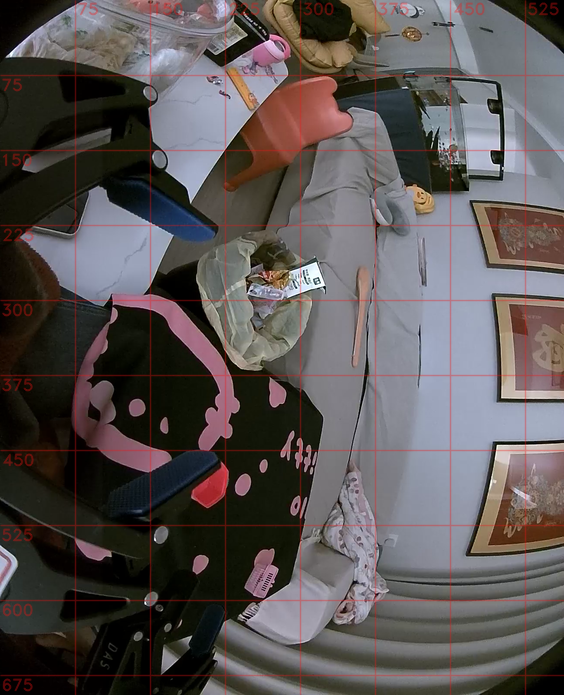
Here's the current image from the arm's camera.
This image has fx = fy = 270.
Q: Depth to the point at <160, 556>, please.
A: 23.3 cm.
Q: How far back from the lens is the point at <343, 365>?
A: 99.3 cm.
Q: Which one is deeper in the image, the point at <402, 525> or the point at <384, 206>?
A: The point at <384, 206>.
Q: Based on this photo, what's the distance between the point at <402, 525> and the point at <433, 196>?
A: 244.4 cm.
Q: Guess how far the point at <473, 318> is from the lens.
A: 137.3 cm.
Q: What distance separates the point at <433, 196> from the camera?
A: 176.9 cm.
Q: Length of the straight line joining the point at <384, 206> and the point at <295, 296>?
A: 123.8 cm.
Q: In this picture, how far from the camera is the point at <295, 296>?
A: 55.4 cm.
